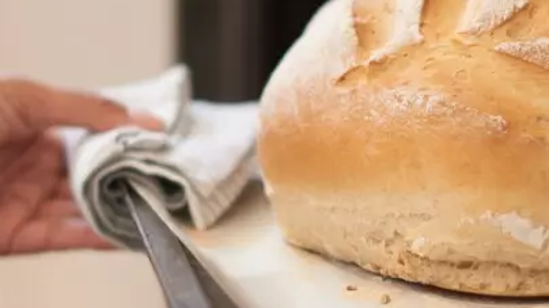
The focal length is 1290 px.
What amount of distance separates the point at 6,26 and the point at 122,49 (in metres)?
0.53

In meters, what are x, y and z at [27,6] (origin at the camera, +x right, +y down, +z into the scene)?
(-0.34, -0.20, 1.80)

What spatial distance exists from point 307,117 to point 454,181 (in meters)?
0.10

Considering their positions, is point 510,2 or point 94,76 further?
point 94,76

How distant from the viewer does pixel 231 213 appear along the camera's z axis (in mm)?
764

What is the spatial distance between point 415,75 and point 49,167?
494 mm

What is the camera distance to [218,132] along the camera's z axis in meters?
0.84

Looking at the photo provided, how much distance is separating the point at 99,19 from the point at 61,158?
19.4 inches

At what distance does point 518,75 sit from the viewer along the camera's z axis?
580 millimetres

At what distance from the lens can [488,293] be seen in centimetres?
59

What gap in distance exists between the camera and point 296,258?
67 centimetres

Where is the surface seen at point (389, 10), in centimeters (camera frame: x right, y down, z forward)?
(6, -8, 69)

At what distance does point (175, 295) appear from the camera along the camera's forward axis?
1.70ft

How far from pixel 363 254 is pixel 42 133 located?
460 mm

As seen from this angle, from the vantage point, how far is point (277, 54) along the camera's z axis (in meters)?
1.13

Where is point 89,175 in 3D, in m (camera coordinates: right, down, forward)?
(-0.11, 0.01, 0.76)

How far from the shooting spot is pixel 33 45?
1.78m

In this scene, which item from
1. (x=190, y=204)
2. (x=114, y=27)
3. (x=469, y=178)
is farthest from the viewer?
(x=114, y=27)

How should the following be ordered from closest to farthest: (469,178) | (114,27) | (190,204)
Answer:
(469,178) → (190,204) → (114,27)

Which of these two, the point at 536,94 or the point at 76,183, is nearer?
the point at 536,94

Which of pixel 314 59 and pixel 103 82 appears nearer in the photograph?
pixel 314 59

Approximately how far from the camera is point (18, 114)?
3.12ft

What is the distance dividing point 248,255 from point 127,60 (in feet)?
2.54
